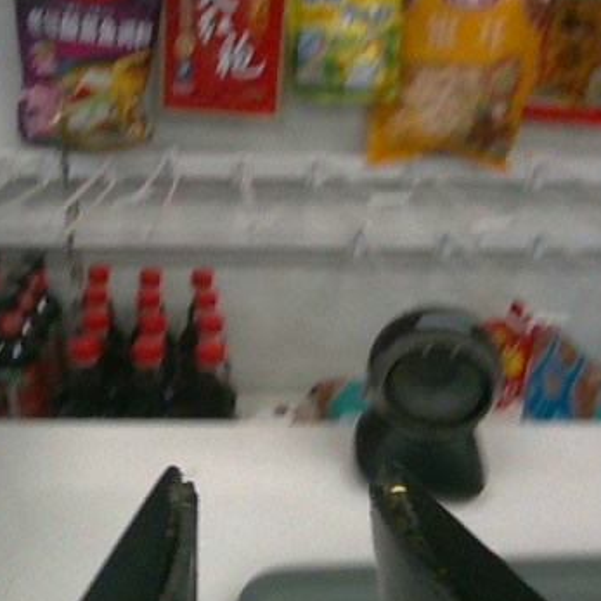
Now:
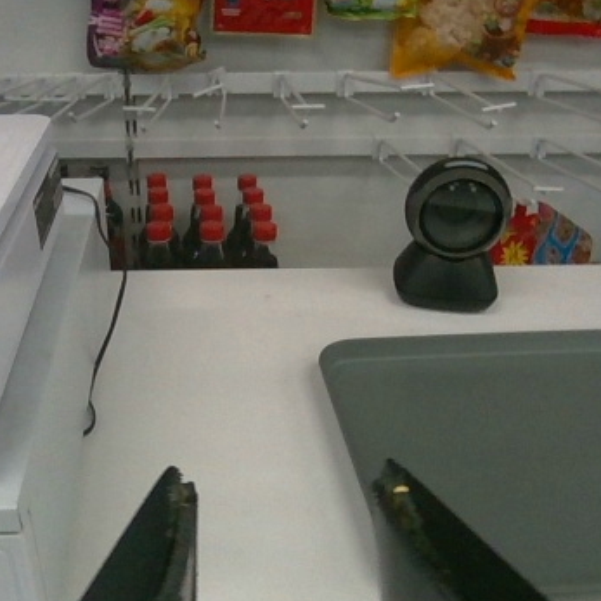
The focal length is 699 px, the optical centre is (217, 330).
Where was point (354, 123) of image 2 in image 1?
[326, 213]
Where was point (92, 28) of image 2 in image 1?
[22, 105]
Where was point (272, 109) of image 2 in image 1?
[233, 195]
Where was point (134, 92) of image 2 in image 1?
[73, 174]
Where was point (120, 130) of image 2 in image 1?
[58, 215]
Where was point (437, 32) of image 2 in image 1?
[420, 115]
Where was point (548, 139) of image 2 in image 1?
[547, 235]
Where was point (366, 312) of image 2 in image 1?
[314, 502]
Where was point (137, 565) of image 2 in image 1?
on the gripper
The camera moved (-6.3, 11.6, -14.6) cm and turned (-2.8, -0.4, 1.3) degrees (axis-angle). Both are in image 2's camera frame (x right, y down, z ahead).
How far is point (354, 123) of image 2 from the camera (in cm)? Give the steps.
Match in image 1: (326, 213)
Lens distortion: small
With the camera's turn undone = (326, 213) rotated by (2.8, 0.4, -1.3) degrees = (329, 175)
Shift in y = 175 - 123 = 52 px
Pixels from centre = 175 - 330 = -155 px
Depth = (focal length * move down - pixels from centre * move ahead) / shift = (699 * 11.6 - (-155) * (-14.6)) / 52 = (8108.4 - 2263) / 52 = 5845.4 / 52 = 112.4 cm
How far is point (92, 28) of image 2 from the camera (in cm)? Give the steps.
Match in image 1: (22, 105)
Lens distortion: small
With the camera's turn undone = (22, 105) rotated by (2.8, 0.4, -1.3) degrees = (18, 72)
Shift in x = 18 - 92 = -74 px
Pixels from centre = 18 - 217 = -199 px
Depth = (focal length * move right - pixels from centre * move ahead) / shift = (699 * (-6.3) - (-199) * (-14.6)) / (-74) = (-4403.7 - 2905.4) / (-74) = -7309.1 / (-74) = 98.8 cm
